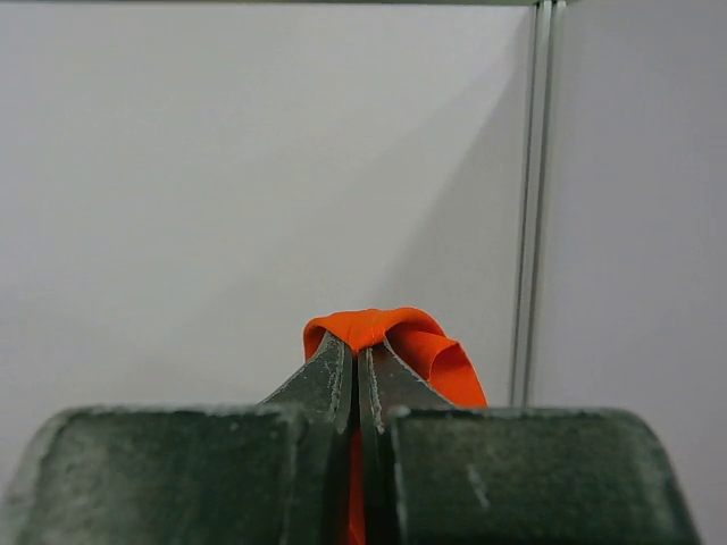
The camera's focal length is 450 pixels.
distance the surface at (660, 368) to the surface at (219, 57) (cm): 62.3
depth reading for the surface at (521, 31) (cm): 55.0
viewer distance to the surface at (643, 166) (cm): 50.2
